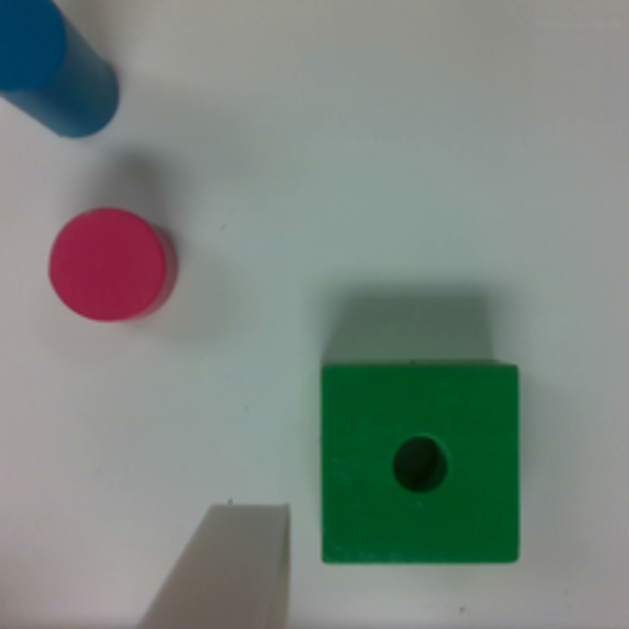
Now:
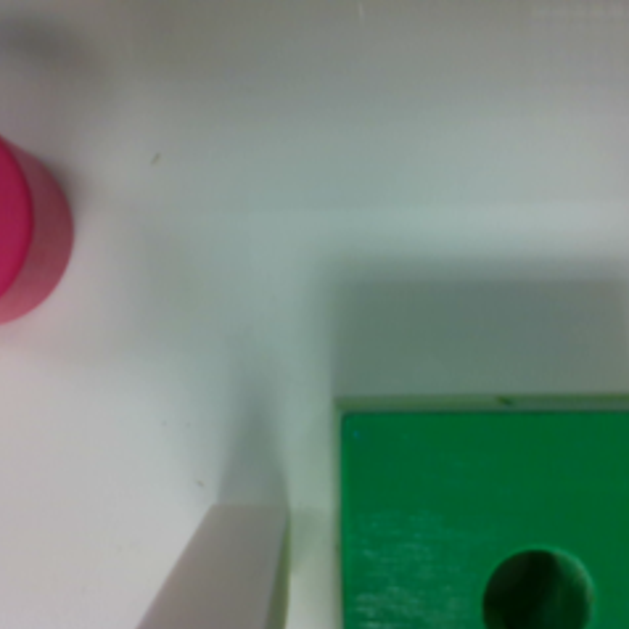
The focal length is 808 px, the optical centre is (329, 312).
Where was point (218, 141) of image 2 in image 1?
[257, 216]
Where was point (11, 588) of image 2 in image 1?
[143, 464]
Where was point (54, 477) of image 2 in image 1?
[166, 403]
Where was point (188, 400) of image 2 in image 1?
[240, 362]
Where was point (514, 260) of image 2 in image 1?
[425, 284]
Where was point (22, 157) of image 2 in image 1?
[156, 231]
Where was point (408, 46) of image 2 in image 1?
[365, 162]
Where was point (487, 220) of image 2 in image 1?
[410, 261]
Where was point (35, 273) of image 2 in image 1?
[162, 292]
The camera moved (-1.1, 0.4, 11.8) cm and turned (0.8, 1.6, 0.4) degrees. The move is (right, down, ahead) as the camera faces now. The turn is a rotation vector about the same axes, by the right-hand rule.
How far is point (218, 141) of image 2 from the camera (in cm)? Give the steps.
In image 1: (257, 216)
Lens distortion: small
Corrected for the turn = (257, 216) rotated by (-0.8, -1.6, -0.4) degrees = (234, 228)
Shift in y = 228 - 141 = 87 px
Pixels from centre = 228 - 312 = -84 px
Depth = (focal length · move down - pixels from centre · move ahead) / shift = (808 · 0.4 - (-84) · 11.8) / 87 = (323.2 - (-991.2)) / 87 = 1314.4 / 87 = 15.1 cm
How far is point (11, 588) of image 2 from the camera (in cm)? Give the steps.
In image 1: (143, 464)
Lens distortion: small
Corrected for the turn = (143, 464) rotated by (-0.8, -1.6, -0.4) degrees = (120, 478)
Shift in y = 478 - 588 = -110 px
Pixels from centre = 478 - 312 = 166 px
Depth = (focal length · move down - pixels from centre · move ahead) / shift = (808 · 0.4 - 166 · 11.8) / (-110) = (323.2 - 1958.8) / (-110) = -1635.6 / (-110) = 14.9 cm
